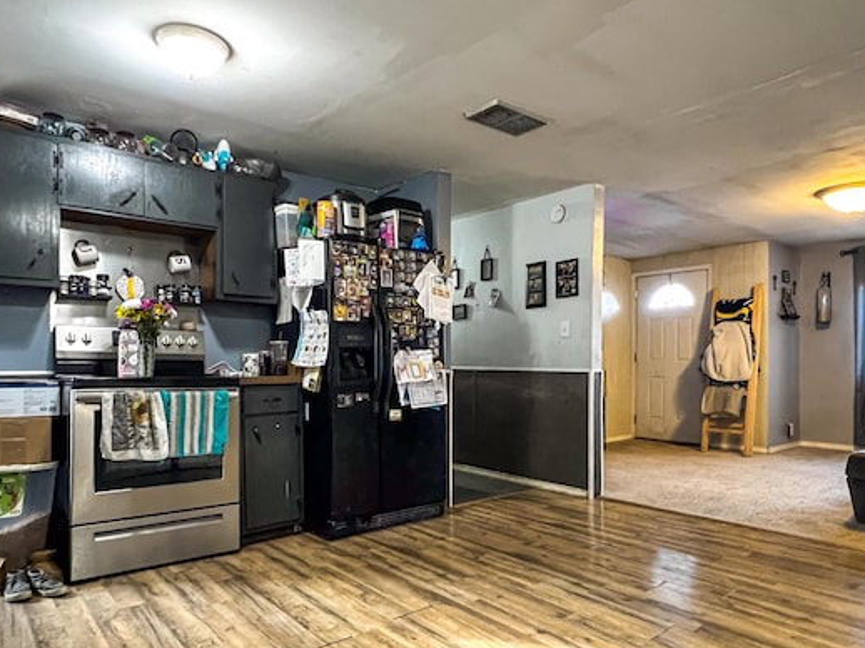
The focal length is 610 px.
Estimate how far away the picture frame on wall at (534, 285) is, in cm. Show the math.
Edge pixels: (536, 262), (536, 308)
Actual size ~ 35.7 cm
Size in pixels = 308 - 262 = 46 px
Distance = focal length * actual size / size in pixels = 610 * 35.7 / 46 = 473.4 cm
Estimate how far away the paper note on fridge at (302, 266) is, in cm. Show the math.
Edge pixels: (304, 238), (304, 287)
Actual size ~ 26.7 cm
Size in pixels = 287 - 238 = 49 px
Distance = focal length * actual size / size in pixels = 610 * 26.7 / 49 = 332.4 cm
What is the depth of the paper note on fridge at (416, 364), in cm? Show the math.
Edge pixels: (393, 367), (435, 367)
Actual size ~ 25.0 cm
Size in pixels = 435 - 393 = 42 px
Distance = focal length * actual size / size in pixels = 610 * 25.0 / 42 = 363.1 cm
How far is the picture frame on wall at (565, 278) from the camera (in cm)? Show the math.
Edge pixels: (567, 259), (566, 298)
Actual size ~ 28.5 cm
Size in pixels = sqrt((567 - 566)**2 + (298 - 259)**2) = 39 px
Distance = focal length * actual size / size in pixels = 610 * 28.5 / 39 = 445.8 cm
